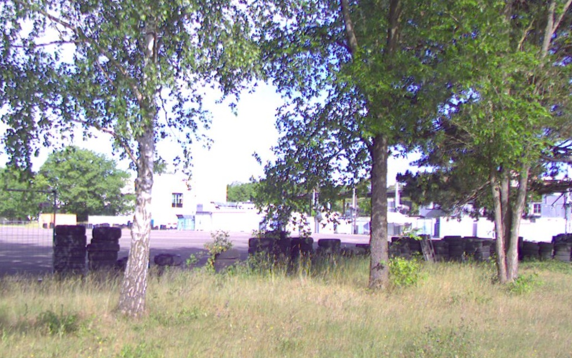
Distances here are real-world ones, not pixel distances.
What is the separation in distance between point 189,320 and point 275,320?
101 centimetres

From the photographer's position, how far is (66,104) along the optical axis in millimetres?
8117

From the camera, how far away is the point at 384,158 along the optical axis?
34.7ft

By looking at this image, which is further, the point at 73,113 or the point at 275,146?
the point at 275,146

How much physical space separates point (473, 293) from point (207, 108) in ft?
18.0

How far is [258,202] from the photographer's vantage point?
1357cm

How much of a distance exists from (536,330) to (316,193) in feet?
21.4

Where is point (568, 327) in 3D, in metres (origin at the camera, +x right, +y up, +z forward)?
(3.45, -1.80, 7.94)

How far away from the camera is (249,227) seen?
1411cm

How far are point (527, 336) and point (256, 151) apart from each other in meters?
8.51

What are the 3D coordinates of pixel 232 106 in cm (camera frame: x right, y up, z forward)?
(-112, 142, 1216)

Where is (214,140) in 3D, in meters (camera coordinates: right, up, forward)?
(-1.22, 0.64, 10.08)

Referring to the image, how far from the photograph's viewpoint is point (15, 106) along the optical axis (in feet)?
23.7

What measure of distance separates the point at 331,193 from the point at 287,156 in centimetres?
189

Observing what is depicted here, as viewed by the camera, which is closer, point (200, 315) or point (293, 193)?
point (200, 315)

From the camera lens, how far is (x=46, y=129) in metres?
8.64

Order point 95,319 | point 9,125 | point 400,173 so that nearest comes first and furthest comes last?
point 95,319
point 9,125
point 400,173

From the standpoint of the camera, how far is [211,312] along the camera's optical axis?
7.06 m

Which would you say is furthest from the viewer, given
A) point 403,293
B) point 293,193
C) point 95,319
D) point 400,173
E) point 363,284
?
point 400,173

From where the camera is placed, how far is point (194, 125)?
33.6 feet

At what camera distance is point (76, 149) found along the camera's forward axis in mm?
8093

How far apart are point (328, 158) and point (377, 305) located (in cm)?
418

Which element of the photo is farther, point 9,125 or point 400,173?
point 400,173
